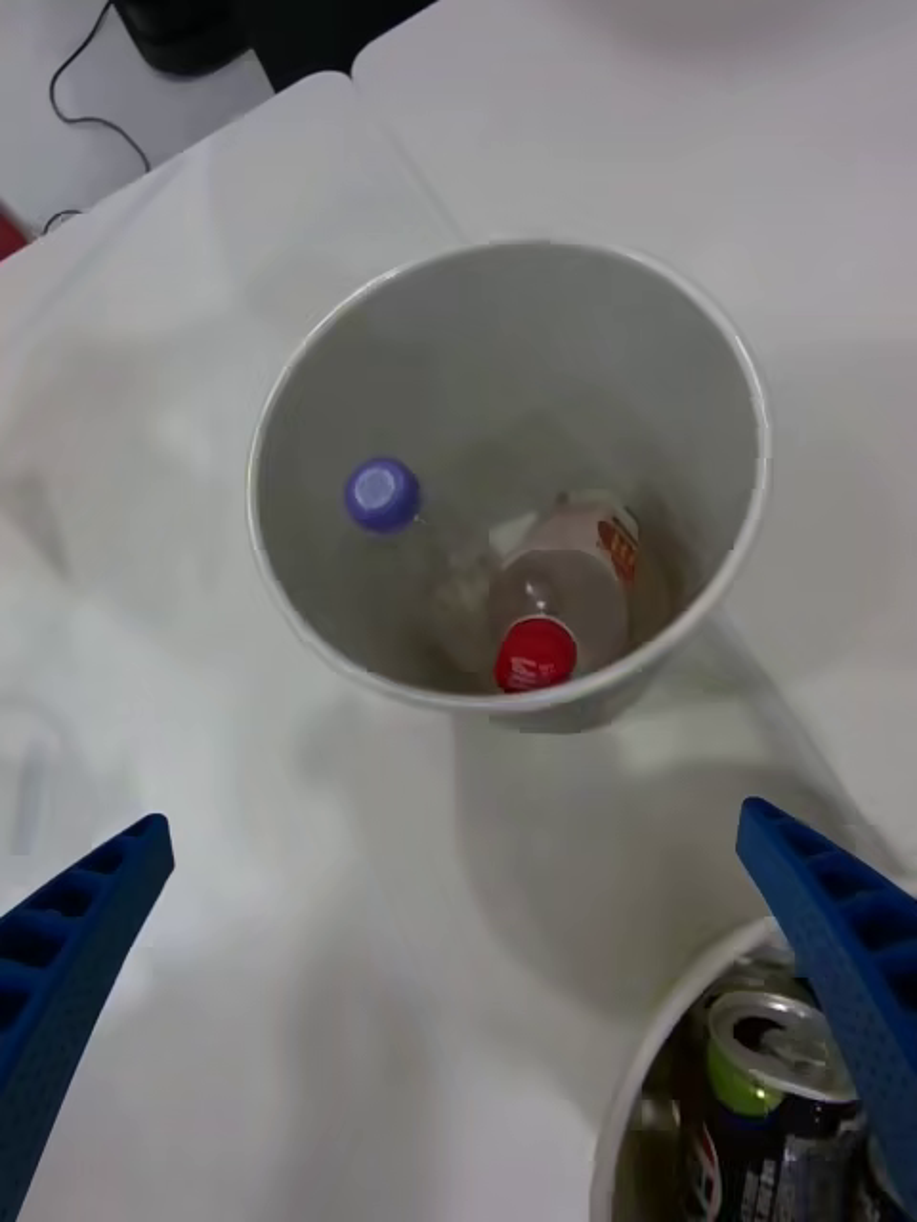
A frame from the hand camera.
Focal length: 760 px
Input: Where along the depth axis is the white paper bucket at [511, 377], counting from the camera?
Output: 0.390 metres
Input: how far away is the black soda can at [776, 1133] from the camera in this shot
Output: 0.233 metres
